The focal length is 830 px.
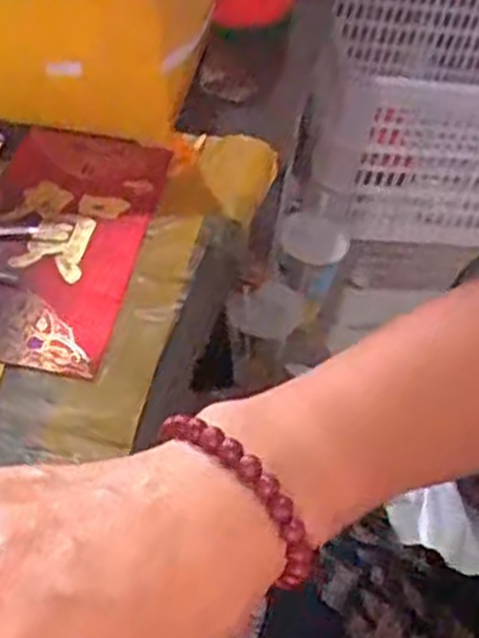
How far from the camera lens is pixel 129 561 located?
228 mm

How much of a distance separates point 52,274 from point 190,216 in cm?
8.4

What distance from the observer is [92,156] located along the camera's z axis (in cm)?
46.6

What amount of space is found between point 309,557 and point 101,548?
0.068m

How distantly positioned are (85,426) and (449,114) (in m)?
1.025

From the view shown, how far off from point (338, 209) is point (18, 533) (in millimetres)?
1176

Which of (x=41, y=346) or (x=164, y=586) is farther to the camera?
(x=41, y=346)

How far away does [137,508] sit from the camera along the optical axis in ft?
0.794

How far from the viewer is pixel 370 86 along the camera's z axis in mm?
1142

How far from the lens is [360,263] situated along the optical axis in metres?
1.315

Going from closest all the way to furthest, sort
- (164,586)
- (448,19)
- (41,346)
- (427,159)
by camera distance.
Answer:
(164,586), (41,346), (427,159), (448,19)

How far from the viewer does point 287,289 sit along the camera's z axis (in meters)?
1.042

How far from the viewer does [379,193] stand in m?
1.335

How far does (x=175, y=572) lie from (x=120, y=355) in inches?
6.47

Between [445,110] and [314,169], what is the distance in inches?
8.38

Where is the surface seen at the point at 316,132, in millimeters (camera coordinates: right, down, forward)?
(112, -271, 1195)

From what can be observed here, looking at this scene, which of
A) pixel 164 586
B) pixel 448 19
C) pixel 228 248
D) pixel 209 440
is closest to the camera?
pixel 164 586

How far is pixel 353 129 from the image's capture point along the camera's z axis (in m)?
1.203

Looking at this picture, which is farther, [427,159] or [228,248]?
[427,159]

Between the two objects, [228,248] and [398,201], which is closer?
[228,248]

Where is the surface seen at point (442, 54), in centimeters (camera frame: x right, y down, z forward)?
(39.8, -51.7, 161.3)

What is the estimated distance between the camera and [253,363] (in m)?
1.001

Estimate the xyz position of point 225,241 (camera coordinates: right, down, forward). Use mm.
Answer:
(-7, -41, 443)
